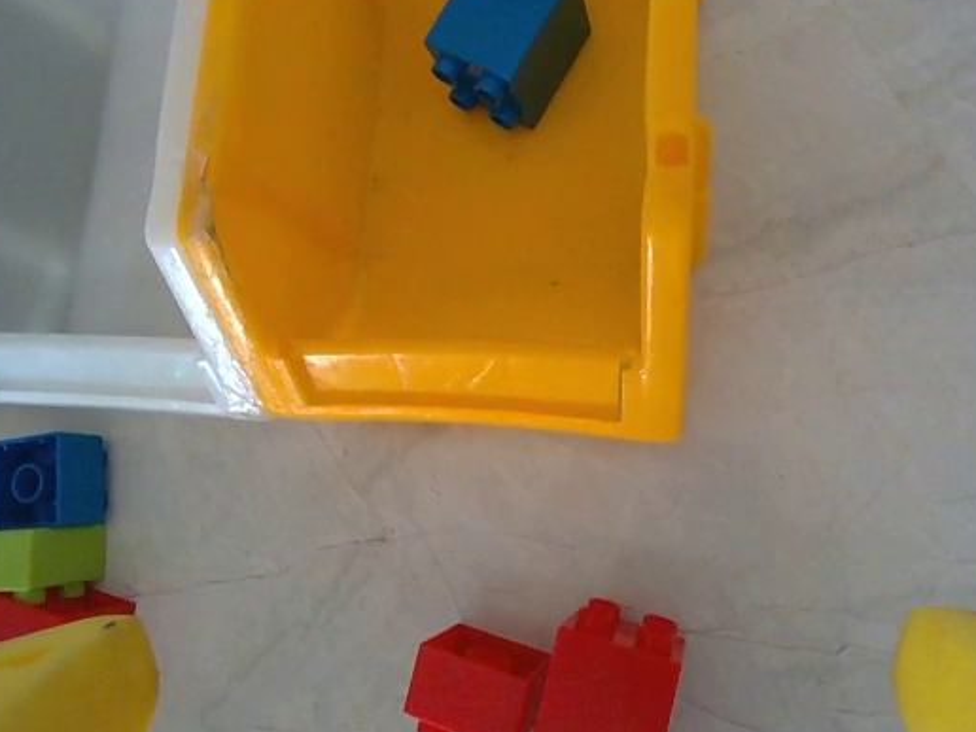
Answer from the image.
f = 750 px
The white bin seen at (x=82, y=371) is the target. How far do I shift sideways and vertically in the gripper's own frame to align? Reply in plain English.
To line the gripper up with the white bin seen at (x=82, y=371) in its own frame, it should move 13.6 centimeters left and 3.0 centimeters down.
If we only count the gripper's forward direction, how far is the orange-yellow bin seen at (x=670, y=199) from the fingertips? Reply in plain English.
8.3 centimeters.
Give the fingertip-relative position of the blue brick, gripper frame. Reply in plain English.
0.3 centimeters left, 6.7 centimeters up and 16.8 centimeters forward in the gripper frame.
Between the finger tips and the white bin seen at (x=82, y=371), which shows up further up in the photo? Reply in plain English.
The white bin seen at (x=82, y=371) is further up in the photo.
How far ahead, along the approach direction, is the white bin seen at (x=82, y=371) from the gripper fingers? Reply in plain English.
13.9 centimeters more.
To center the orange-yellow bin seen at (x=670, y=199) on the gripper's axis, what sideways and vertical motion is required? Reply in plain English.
3.1 centimeters right and 3.7 centimeters up, roughly.
